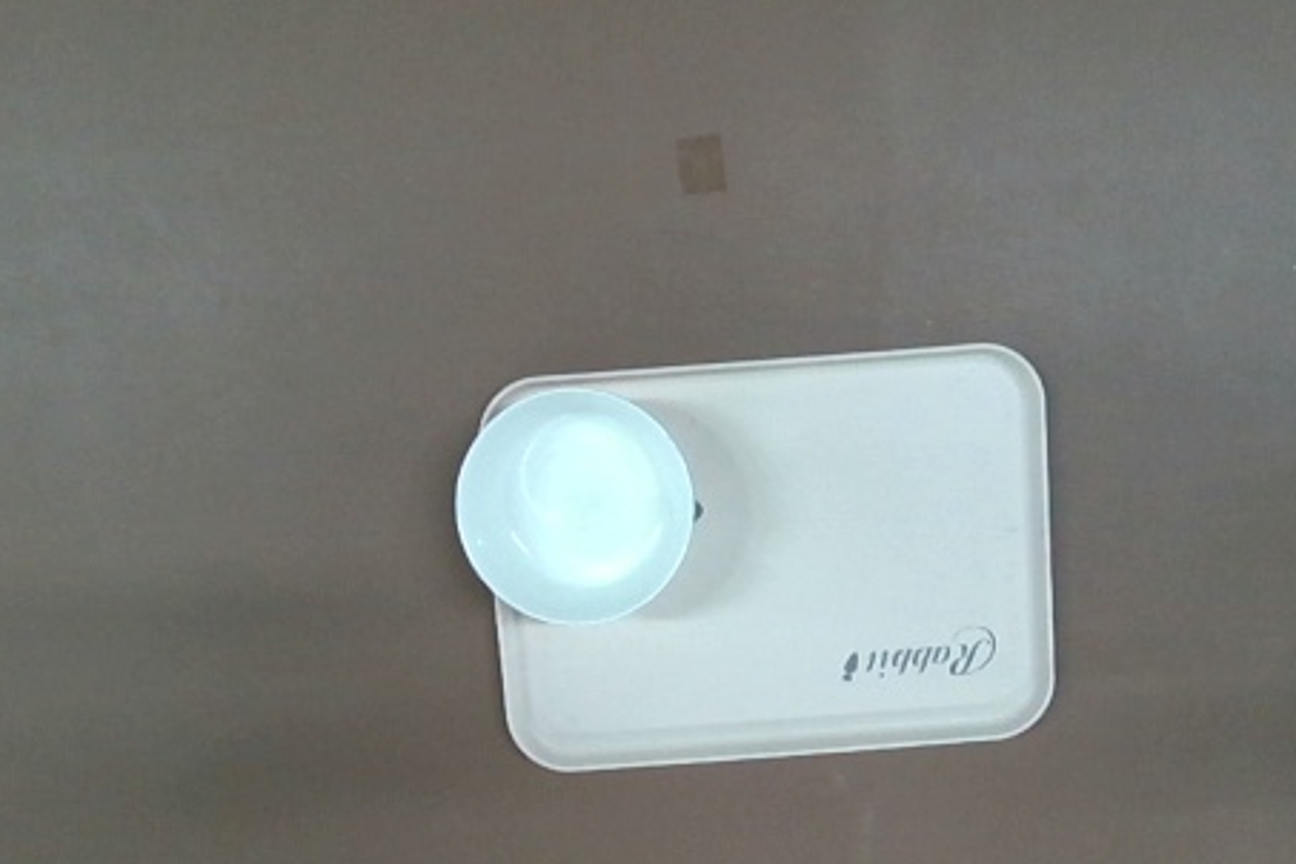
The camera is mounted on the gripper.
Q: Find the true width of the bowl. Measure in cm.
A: 12.1
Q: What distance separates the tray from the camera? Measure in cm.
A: 61.2
